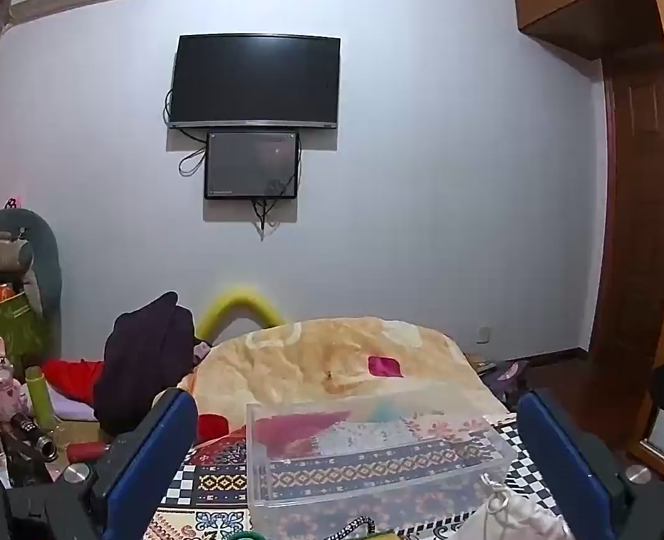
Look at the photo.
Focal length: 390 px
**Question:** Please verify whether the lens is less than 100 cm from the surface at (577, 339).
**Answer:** No

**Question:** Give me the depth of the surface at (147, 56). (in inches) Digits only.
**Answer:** 56.2

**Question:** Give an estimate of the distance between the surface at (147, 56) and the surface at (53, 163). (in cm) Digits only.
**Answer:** 65.9

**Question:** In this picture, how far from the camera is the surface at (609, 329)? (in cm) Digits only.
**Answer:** 193.7

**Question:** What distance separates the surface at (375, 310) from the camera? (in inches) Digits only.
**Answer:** 72.5

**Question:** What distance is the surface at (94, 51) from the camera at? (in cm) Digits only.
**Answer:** 135.8

